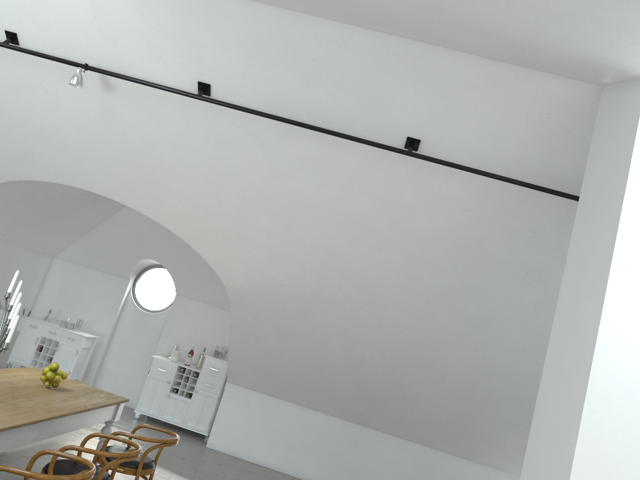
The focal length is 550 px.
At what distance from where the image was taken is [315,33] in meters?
4.32

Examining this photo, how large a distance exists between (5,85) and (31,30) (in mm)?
797

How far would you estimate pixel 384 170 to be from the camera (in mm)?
4948

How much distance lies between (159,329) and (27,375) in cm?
408

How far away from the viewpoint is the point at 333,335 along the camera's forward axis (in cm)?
662

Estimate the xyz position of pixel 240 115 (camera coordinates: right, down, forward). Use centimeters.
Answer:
(-72, -97, 499)

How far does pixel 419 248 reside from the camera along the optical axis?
5413 millimetres

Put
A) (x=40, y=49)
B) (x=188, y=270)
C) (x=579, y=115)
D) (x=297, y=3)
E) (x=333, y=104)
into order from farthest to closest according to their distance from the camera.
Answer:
(x=188, y=270) > (x=40, y=49) > (x=333, y=104) > (x=579, y=115) > (x=297, y=3)

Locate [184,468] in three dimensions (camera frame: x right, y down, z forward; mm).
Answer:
(-1575, 2840, 6420)

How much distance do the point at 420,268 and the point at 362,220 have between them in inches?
31.2

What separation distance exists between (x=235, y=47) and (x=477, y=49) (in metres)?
1.95

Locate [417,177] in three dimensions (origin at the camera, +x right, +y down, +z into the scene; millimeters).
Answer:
(861, -404, 4909)

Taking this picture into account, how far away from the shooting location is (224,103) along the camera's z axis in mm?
4770

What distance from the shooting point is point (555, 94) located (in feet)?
13.5

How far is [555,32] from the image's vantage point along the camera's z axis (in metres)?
2.75

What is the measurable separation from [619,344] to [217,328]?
267 inches

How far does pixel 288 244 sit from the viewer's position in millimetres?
5845

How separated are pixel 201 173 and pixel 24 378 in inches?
94.7

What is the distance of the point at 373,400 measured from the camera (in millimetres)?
7246

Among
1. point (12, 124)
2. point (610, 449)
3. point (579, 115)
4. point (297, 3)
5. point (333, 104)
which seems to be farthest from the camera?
point (12, 124)

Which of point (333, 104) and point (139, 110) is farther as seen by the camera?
point (139, 110)

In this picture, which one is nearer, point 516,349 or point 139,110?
point 139,110

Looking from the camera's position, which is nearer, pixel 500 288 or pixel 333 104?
pixel 333 104
